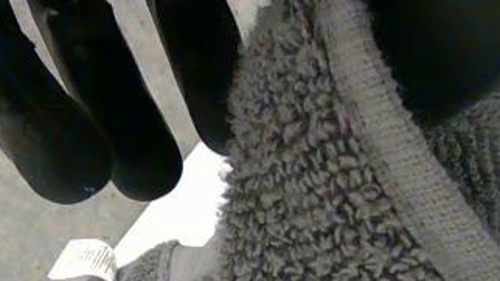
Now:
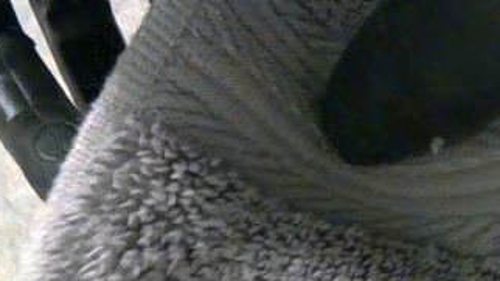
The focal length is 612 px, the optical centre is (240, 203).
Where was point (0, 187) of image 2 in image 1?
out of view
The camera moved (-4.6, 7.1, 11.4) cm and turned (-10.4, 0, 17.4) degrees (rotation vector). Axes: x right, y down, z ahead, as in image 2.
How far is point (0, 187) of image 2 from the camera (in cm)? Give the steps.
In image 1: out of view, so can't triangulate
Depth by eye ≈ 50.6 cm
